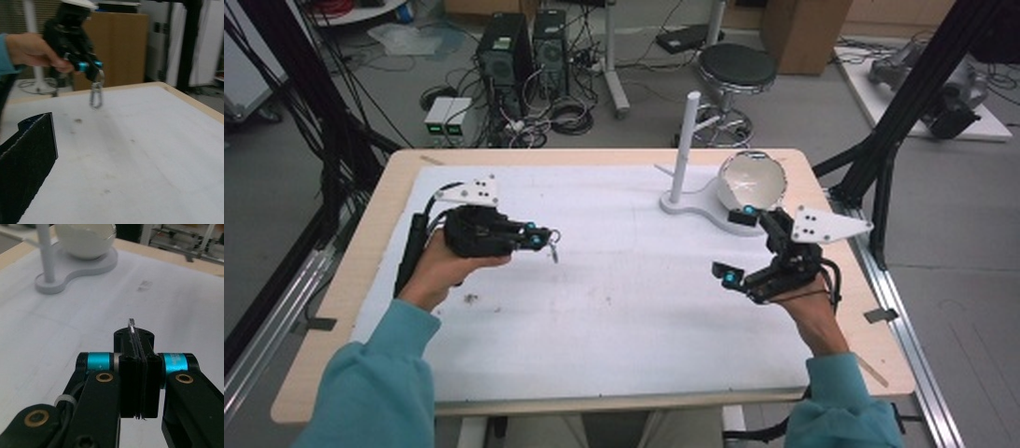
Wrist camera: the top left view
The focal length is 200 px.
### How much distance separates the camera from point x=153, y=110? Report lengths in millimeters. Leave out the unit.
559

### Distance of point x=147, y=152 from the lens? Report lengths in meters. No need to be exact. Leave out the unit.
0.39

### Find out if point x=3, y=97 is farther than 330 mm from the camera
yes

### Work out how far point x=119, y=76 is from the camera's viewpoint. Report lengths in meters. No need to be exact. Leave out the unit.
2.12

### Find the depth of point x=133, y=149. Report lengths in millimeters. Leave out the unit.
403

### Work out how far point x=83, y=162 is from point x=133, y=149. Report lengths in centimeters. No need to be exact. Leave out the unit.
10

